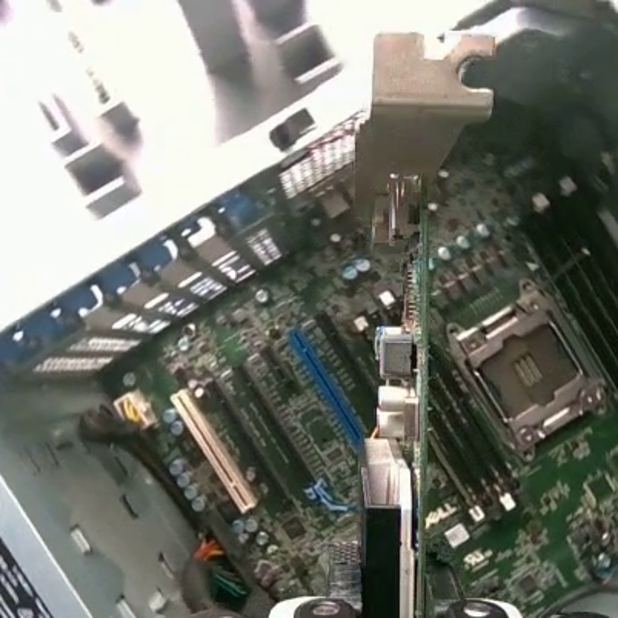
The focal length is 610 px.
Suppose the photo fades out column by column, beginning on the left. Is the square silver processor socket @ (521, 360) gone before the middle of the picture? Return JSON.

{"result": "no"}

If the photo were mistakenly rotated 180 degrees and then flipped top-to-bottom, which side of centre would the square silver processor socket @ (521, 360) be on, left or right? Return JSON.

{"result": "left"}

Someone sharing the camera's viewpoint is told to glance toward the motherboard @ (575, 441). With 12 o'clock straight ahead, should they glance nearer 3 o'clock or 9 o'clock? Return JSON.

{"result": "3 o'clock"}

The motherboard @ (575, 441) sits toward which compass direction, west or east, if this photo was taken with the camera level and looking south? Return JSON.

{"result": "west"}

